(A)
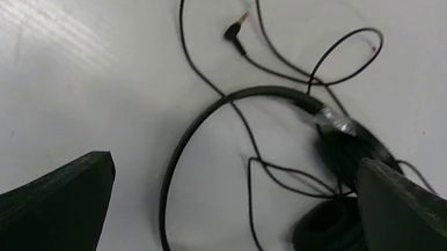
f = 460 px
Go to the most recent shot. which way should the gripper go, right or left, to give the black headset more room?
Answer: left
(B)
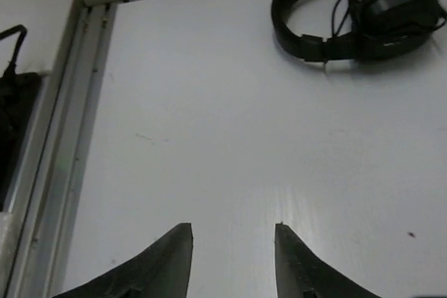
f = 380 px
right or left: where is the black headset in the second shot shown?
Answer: right
